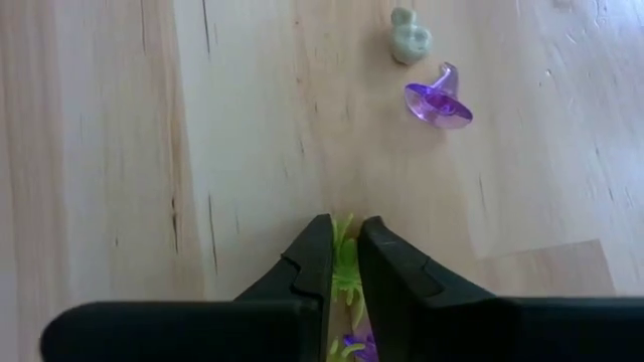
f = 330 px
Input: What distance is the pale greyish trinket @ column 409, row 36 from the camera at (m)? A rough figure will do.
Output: It's roughly 0.11 m from the lens.
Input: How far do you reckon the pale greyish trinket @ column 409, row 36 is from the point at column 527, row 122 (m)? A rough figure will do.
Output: Around 0.05 m, point to point.
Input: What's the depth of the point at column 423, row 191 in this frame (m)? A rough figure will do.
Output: Its depth is about 0.10 m.
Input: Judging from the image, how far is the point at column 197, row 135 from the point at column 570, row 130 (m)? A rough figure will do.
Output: Estimated: 0.12 m.
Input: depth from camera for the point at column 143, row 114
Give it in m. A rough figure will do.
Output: 0.10 m.
